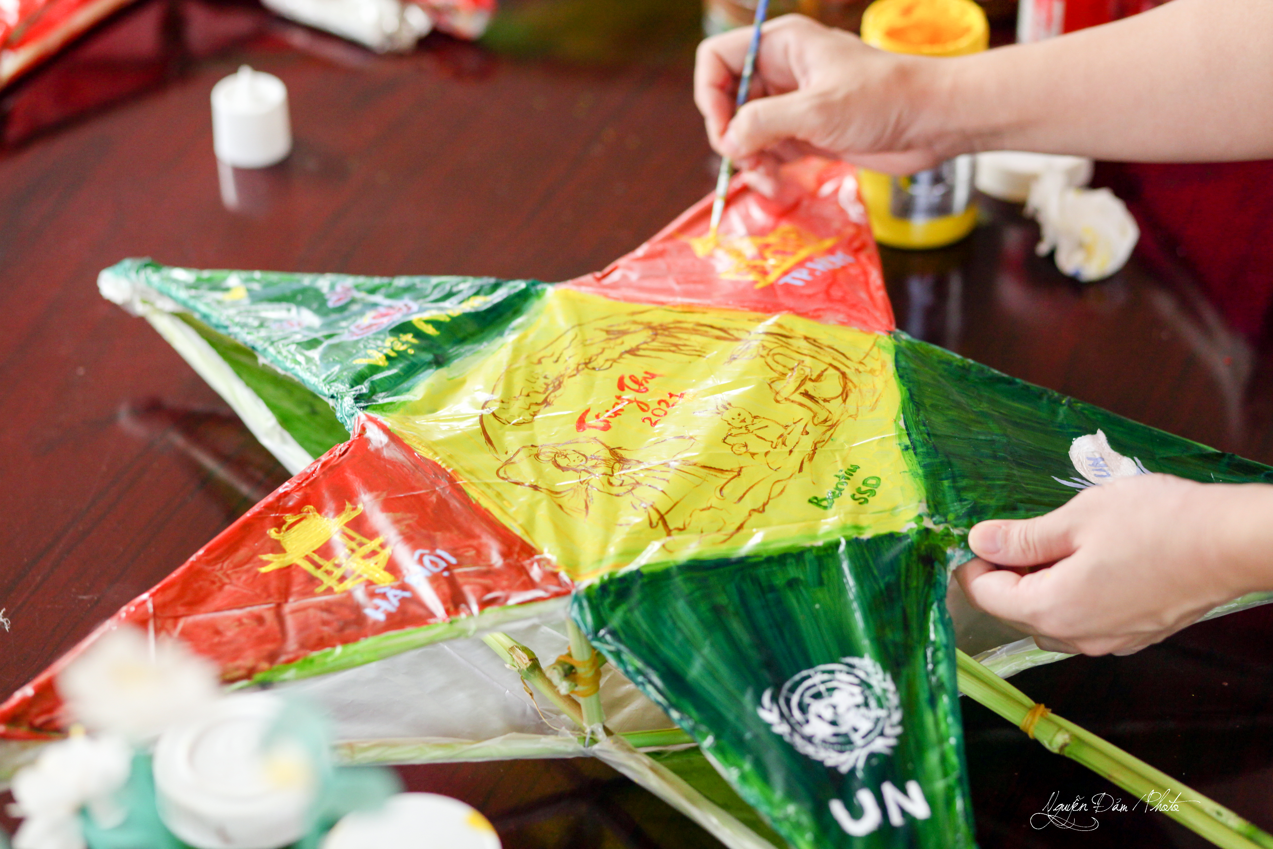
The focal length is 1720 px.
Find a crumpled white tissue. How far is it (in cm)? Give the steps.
Position in the image: (1082, 227)
Edge pixels: (1034, 185), (1126, 264)
Span in the image = √((1126 - 1034)² + (264 - 185)²) = 121 px
True span ≈ 6.1 cm
Depth = focal length · true span / span in the image = 1720 · 6.1 / 121 = 86.7 cm
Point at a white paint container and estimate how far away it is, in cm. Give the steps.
Position in the image: (251, 120)
Edge pixels: (246, 65), (253, 167)
Span in the image = √((253 - 246)² + (167 - 65)²) = 102 px
True span ≈ 5.4 cm
Depth = focal length · true span / span in the image = 1720 · 5.4 / 102 = 91.1 cm
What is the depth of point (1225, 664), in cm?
68.1
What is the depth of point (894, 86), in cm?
79.7
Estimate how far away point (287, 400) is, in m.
0.75
